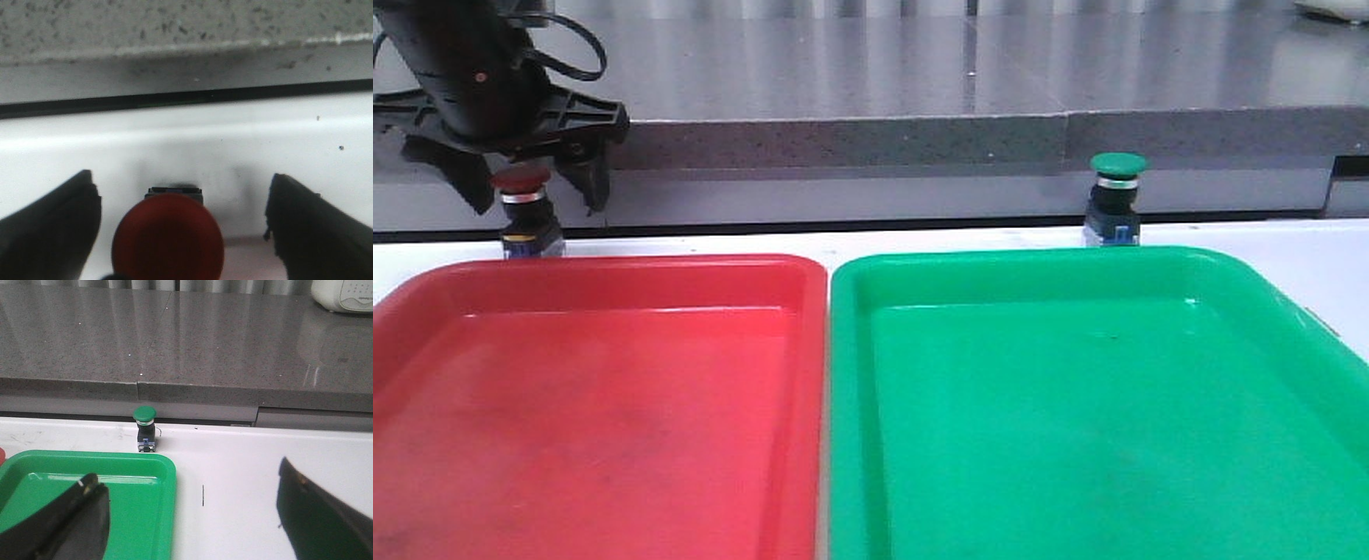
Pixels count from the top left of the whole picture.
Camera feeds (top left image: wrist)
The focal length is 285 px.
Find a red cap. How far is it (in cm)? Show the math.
Position in the image: (168, 241)
Endpoints: (115, 232), (220, 232)
Size in pixels = 220 - 115 = 105 px
True size ≈ 3.7 cm
Distance = focal length · true size / size in pixels = 285 · 3.7 / 105 = 10.0 cm
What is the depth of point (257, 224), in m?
0.17
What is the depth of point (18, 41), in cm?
8.6
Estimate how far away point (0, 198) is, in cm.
17.0
